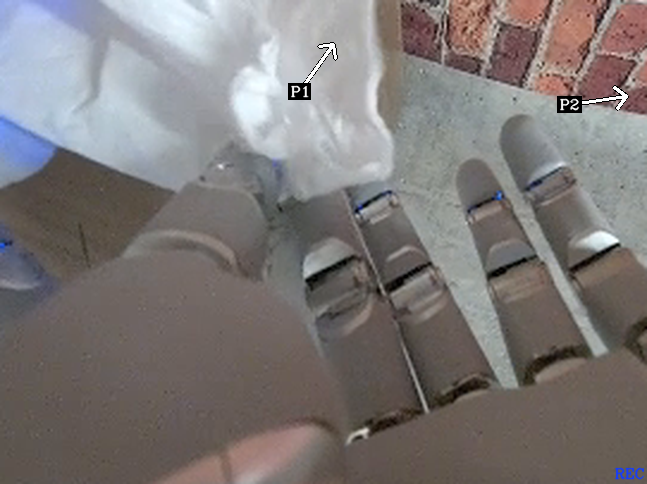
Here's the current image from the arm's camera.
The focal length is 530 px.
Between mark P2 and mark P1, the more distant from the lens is mark P2.
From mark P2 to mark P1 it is 76.5cm.
